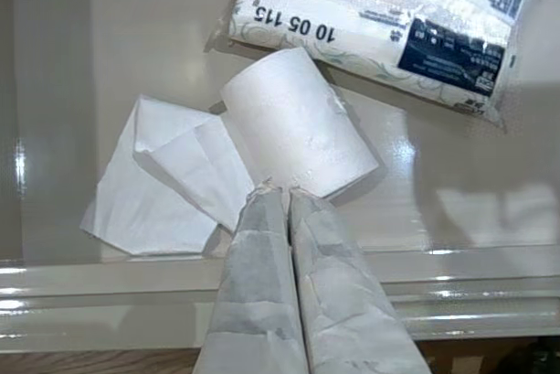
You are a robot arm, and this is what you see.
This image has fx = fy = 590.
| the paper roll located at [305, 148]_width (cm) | 7.7 |
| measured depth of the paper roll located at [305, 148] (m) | 0.391 |
